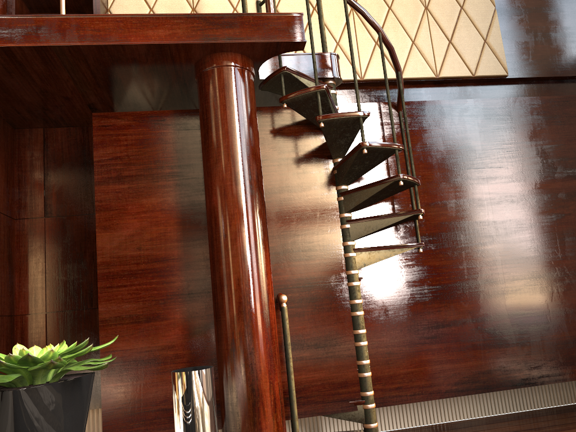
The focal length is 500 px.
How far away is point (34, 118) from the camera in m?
3.17

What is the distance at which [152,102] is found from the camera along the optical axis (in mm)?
3114

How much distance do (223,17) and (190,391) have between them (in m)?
2.01

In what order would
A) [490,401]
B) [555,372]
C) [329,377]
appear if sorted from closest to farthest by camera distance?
[329,377] → [555,372] → [490,401]

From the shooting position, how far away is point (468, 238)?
9.90ft

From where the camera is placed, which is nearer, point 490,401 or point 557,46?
point 490,401

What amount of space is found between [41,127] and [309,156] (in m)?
1.82

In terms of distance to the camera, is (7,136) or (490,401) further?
(490,401)

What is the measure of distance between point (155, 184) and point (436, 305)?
1.76 meters

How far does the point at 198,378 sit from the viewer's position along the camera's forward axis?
43.5 inches

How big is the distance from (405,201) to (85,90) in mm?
1979

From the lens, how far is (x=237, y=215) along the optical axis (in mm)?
2453

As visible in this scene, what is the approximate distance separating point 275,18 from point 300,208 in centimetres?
104

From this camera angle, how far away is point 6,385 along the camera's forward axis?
2.30 ft

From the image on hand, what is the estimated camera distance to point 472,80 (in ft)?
12.9

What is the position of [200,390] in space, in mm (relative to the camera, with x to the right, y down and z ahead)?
(-193, 385, 1102)

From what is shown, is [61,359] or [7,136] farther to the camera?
[7,136]

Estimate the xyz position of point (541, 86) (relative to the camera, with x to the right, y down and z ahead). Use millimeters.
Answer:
(2071, -1053, 4067)

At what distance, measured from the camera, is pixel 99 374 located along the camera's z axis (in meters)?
3.10

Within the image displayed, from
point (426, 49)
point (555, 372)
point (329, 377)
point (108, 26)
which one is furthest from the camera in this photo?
point (426, 49)

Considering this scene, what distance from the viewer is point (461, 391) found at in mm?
2836

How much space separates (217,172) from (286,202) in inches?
21.3

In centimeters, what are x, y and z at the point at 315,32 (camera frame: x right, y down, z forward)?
(21, -138, 376)
